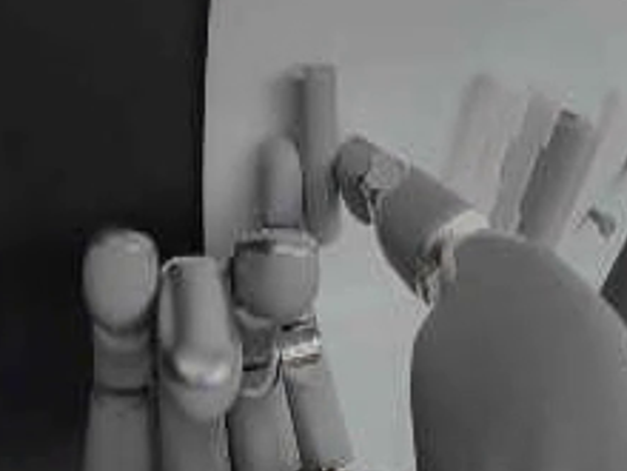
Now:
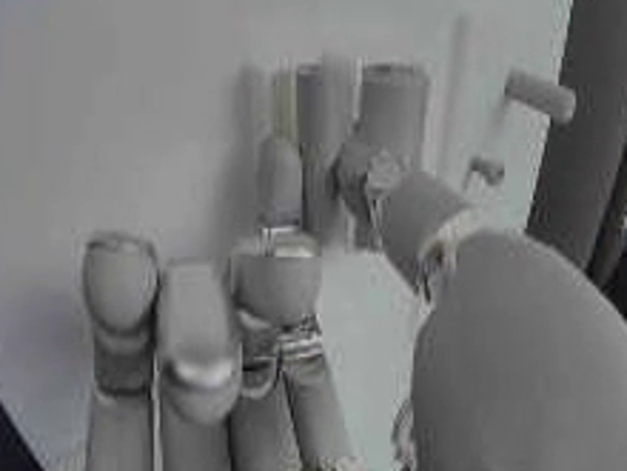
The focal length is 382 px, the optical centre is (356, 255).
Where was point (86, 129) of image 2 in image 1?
[372, 69]
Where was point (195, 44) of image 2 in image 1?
[460, 42]
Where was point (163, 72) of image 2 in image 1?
[435, 53]
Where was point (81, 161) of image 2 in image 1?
[359, 92]
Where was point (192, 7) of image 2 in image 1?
[466, 14]
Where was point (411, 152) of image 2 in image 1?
[577, 186]
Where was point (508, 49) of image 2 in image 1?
out of view
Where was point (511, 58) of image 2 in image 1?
out of view
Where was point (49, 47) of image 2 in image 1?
out of view
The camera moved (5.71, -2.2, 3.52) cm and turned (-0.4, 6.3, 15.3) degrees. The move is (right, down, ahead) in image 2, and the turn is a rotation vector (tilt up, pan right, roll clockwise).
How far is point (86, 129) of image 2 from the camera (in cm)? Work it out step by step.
Same point in image 1: (372, 69)
Lens distortion: too large to triangulate
Estimated depth ≈ 9.4 cm
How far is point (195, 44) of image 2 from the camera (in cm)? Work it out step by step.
Same point in image 1: (460, 42)
Lens distortion: too large to triangulate
Estimated depth ≈ 10.7 cm
